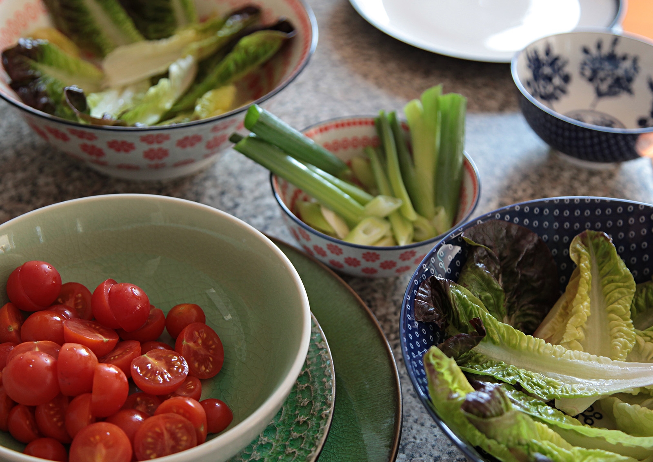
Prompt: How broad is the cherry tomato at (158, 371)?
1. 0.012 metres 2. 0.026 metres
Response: 2.

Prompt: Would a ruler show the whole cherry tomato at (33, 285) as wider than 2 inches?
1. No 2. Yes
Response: 1.

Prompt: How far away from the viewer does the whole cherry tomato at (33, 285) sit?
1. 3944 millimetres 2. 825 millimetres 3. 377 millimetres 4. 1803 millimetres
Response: 3.

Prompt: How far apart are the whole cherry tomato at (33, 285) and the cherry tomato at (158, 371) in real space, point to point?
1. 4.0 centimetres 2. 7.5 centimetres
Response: 2.

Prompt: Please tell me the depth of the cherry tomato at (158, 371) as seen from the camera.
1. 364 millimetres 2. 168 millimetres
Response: 1.

